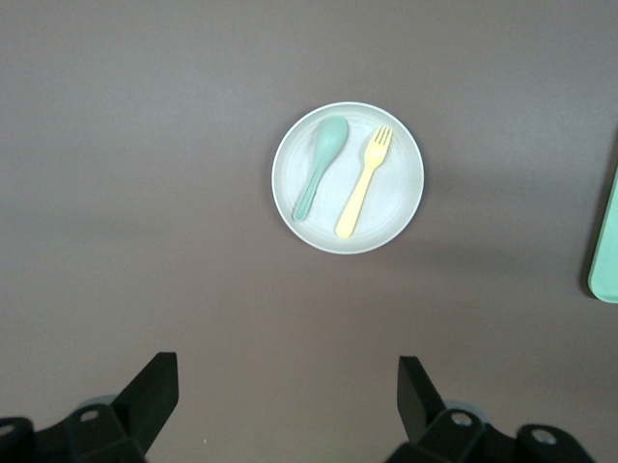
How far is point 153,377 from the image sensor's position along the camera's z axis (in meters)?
0.128

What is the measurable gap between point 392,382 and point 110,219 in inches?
19.57

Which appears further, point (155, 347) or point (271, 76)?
point (155, 347)

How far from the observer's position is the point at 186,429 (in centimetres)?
63.2

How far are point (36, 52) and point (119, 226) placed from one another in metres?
0.253

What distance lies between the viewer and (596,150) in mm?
489

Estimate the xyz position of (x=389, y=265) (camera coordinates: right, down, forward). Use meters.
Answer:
(0.113, 0.044, 0.544)

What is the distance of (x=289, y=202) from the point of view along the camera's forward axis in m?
0.523

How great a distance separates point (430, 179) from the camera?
512 millimetres

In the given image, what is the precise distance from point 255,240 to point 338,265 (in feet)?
0.415

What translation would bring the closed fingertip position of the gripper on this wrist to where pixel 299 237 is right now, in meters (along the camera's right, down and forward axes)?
(-0.006, -0.059, 0.351)

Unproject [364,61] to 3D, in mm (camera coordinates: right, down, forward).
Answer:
(68, -226, 481)

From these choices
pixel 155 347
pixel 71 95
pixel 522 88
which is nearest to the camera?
pixel 522 88

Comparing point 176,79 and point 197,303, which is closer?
point 176,79

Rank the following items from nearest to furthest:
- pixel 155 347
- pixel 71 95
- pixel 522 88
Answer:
pixel 522 88 < pixel 71 95 < pixel 155 347

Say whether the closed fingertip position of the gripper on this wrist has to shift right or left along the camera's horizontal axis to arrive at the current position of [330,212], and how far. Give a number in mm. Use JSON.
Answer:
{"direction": "right", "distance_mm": 37}

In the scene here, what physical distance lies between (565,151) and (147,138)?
56.7cm

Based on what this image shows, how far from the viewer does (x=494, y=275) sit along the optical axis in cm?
53.8

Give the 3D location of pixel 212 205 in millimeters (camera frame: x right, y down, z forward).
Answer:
(-142, -43, 537)

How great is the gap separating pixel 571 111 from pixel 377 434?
21.86 inches

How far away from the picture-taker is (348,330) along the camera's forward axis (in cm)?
57.1

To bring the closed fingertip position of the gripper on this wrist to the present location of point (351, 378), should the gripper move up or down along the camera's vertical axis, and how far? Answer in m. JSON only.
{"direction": "down", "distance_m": 0.164}

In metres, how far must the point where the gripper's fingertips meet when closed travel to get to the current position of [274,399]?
0.491

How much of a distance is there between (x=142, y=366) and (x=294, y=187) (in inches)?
15.23

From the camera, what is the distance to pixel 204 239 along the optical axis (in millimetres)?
550

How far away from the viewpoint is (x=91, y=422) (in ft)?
0.336

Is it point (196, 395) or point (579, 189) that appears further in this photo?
point (196, 395)
